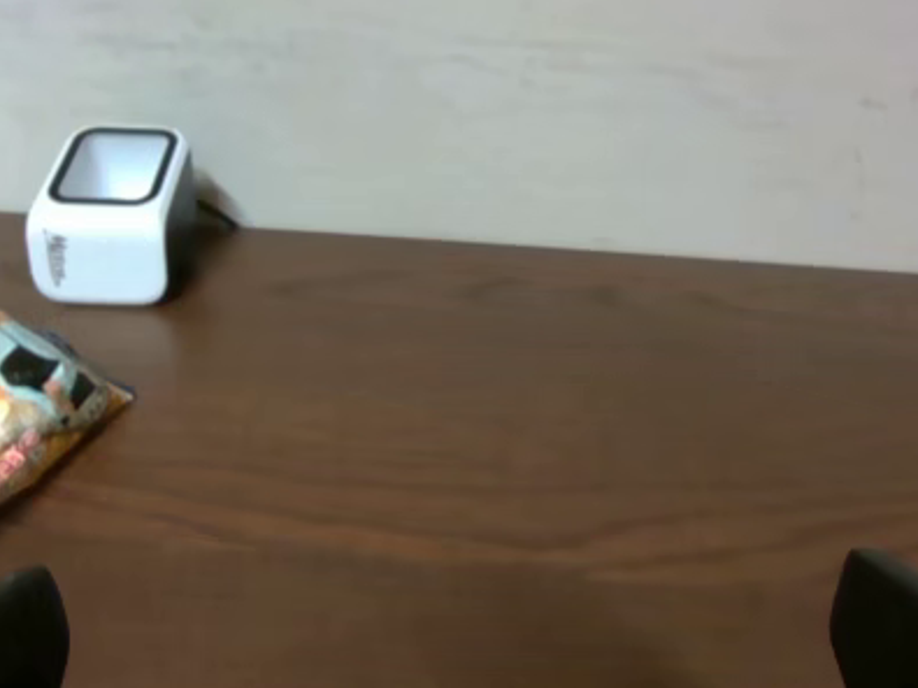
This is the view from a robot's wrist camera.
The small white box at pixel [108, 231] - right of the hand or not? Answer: nope
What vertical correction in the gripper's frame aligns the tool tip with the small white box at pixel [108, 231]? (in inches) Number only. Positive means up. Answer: -2.0
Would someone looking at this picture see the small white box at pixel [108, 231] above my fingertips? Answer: yep
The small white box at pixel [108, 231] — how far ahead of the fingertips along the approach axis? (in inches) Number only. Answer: 14.9
